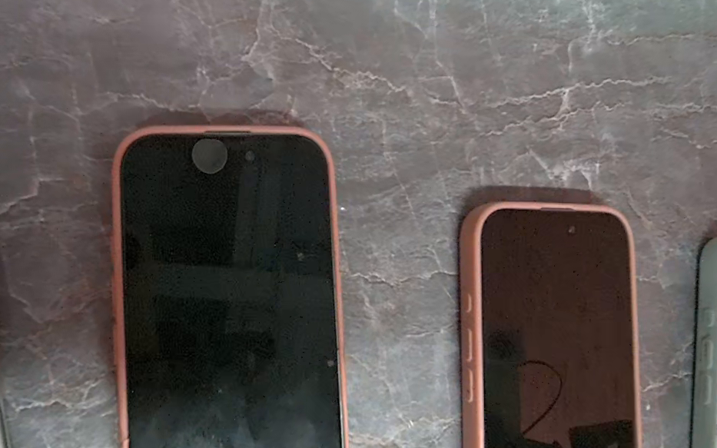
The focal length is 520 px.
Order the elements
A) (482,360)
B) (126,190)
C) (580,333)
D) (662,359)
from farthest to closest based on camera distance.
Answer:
(662,359) → (580,333) → (482,360) → (126,190)

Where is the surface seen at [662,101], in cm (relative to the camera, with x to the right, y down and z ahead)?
(13.2, -5.2, 26.6)

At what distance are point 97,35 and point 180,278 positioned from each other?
3.16 inches

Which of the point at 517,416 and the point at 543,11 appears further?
the point at 543,11

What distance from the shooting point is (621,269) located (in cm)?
23.3

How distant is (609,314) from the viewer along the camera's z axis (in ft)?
0.75

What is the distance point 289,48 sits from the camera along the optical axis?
0.19m

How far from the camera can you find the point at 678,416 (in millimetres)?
258

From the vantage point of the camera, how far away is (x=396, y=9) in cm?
20.8

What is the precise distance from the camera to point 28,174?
0.14m

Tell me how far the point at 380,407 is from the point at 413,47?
0.421 ft

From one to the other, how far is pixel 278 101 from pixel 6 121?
3.57 inches

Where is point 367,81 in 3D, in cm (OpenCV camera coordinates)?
(0.2, -5.1, 20.0)

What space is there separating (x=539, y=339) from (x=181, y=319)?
0.14 metres

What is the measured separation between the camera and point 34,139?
14.6cm

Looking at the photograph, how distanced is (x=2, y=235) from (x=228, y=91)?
0.09 metres

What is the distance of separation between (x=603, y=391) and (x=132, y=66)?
210 mm

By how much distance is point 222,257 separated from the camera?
0.16 meters

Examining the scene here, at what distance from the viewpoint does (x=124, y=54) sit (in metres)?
0.16

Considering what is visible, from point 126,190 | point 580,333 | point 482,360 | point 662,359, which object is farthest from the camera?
point 662,359

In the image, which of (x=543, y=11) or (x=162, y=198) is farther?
(x=543, y=11)

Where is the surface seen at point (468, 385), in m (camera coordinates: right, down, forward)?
(0.038, 0.055, 0.203)

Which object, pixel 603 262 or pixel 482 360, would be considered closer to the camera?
pixel 482 360
